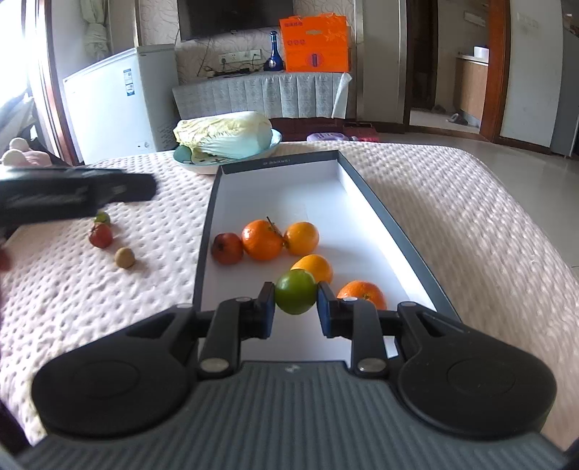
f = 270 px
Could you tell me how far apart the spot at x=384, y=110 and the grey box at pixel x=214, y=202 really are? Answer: About 79.4 inches, straight-line.
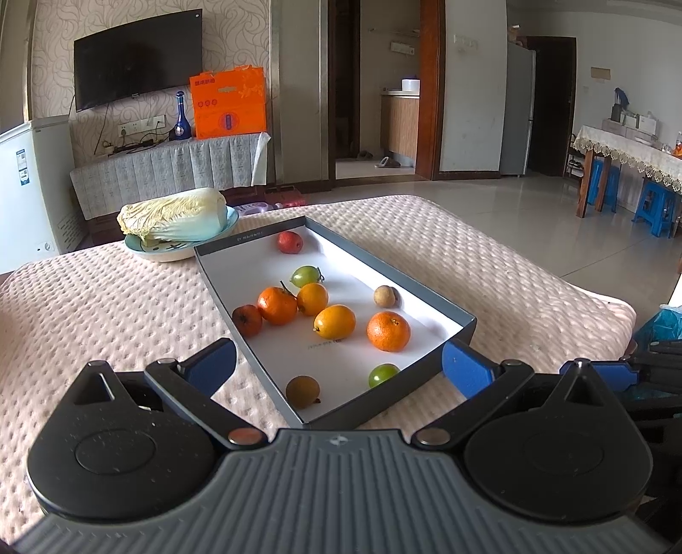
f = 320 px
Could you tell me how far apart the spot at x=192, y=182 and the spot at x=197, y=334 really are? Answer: About 61.9 inches, straight-line.
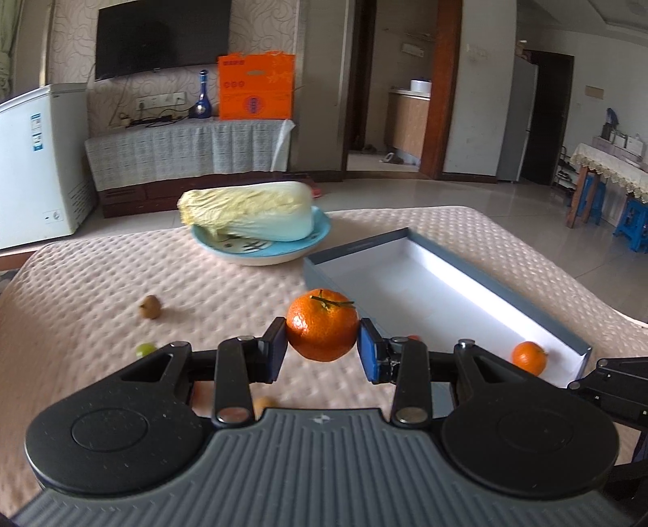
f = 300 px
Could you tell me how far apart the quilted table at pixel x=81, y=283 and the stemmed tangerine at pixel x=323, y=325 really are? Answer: About 14.7 inches, straight-line.
